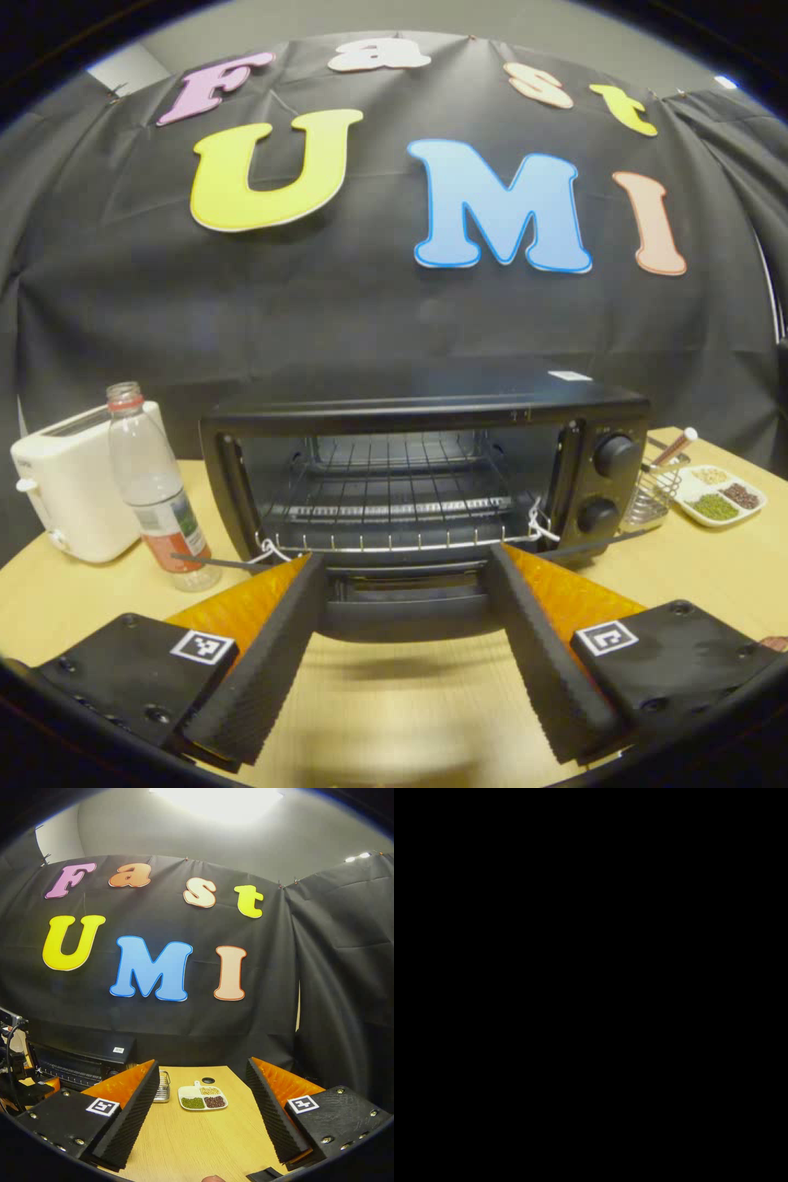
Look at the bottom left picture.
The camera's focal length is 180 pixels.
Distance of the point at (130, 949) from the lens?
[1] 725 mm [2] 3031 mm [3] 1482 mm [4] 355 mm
1
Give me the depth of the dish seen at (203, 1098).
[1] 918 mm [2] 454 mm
2
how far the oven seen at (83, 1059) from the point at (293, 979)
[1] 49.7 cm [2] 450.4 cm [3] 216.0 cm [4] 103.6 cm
4
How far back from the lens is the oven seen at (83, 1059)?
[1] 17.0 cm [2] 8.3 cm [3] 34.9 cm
3
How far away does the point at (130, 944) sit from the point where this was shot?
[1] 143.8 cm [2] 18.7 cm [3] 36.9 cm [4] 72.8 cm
4
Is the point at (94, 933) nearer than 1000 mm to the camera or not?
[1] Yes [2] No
1
